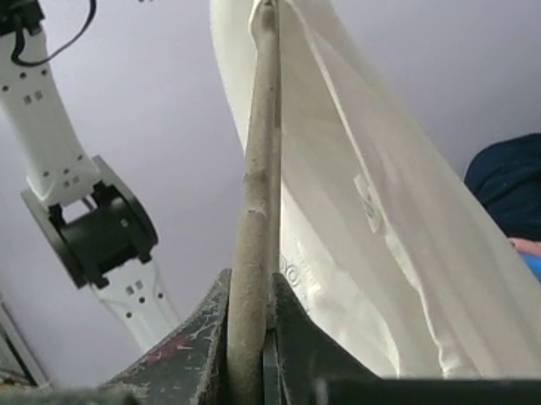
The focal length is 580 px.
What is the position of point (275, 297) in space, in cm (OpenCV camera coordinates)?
(0.1, 2.0, 12.3)

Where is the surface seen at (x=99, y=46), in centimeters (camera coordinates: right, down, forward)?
(-24.6, -22.5, 83.3)

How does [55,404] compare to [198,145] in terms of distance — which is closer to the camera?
[55,404]

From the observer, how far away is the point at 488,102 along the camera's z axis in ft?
2.98

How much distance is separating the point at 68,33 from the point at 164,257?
0.35m

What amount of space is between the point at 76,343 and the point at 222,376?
2.728 ft

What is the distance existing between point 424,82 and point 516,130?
0.17 metres

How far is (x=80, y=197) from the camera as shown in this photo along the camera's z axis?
1.846 ft

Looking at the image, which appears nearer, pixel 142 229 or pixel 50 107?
pixel 50 107

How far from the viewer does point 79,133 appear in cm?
83.7

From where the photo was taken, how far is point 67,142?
1.734 feet

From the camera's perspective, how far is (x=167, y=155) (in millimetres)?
855

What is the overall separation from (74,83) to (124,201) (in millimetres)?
348

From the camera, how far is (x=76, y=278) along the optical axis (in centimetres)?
53.1

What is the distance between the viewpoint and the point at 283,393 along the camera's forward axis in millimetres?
75

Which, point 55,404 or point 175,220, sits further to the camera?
point 175,220

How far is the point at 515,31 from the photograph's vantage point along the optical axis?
0.91m
